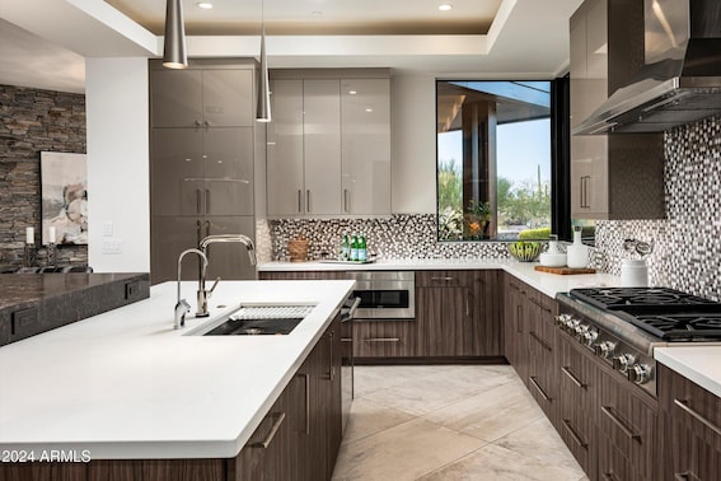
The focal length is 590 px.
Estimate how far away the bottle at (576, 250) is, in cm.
442.6
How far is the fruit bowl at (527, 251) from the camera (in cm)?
519.5
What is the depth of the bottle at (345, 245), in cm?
541.0
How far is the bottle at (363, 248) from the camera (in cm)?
530.5
